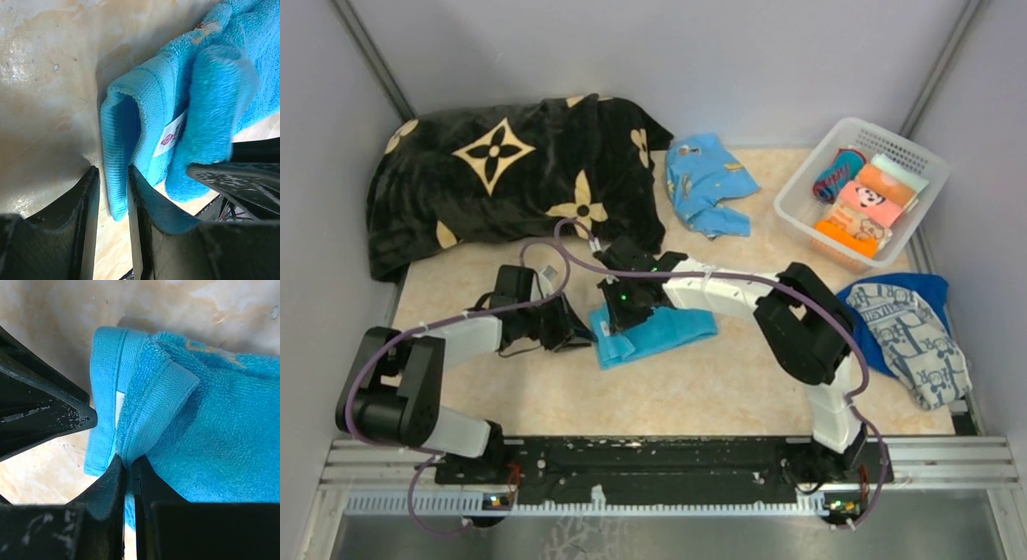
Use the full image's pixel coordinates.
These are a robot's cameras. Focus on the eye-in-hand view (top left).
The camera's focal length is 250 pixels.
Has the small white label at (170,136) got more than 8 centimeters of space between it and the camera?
Yep

